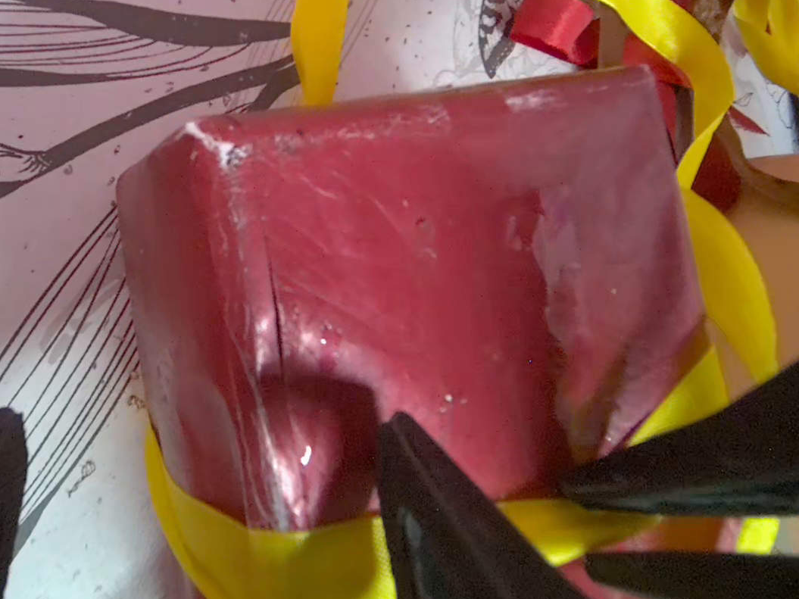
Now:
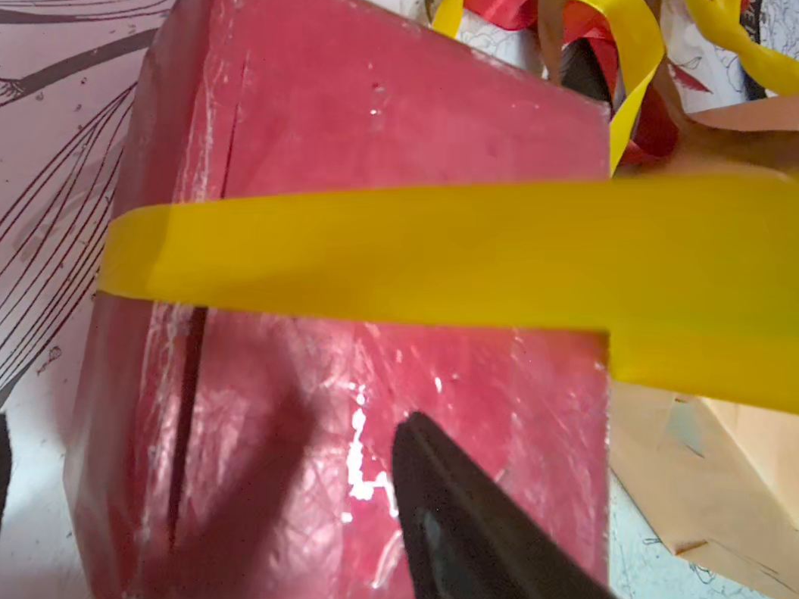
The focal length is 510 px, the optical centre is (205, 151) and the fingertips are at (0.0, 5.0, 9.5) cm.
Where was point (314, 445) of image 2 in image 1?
out of view
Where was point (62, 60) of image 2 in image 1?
[93, 126]
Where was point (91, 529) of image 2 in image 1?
out of view
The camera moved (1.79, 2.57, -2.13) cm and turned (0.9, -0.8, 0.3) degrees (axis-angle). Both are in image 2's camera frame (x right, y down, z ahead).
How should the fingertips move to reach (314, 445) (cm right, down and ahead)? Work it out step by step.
Same point in image 1: out of view, so can't triangulate
Depth ≈ 10.7 cm
Right of the camera ≈ 2.3 cm
Down from the camera ≈ 5.8 cm
From the fingertips = (right, down, depth) − fingertips = (2.3, 5.8, 10.7) − (0.0, 5.0, 9.5) = (2.3, 0.8, 1.2) cm
Between the fingers? maybe
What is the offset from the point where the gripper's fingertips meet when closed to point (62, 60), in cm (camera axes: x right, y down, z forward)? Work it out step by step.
Same point in image 1: (93, 126)
Lens distortion: small
Without the rotation = (93, 126) rotated by (-0.9, 0.8, -0.3) degrees = (100, 135)
Parallax in y = 135 − 60 = 75 px
Pixels from centre = 135 − 151 = -16 px
Depth = (focal length × move down − pixels from centre × move ahead) / parallax = (510 × 2.57 − (-16) × (-2.13)) / 75 = (1310.7 − 34.08) / 75 = 1276.62 / 75 = 17.0 cm
Right of the camera ≈ -4.8 cm
Down from the camera ≈ -2.9 cm
From the fingertips = (right, down, depth) − fingertips = (-4.8, -2.9, 17.0) − (0.0, 5.0, 9.5) = (-4.8, -7.9, 7.5) cm
Between the fingers? no
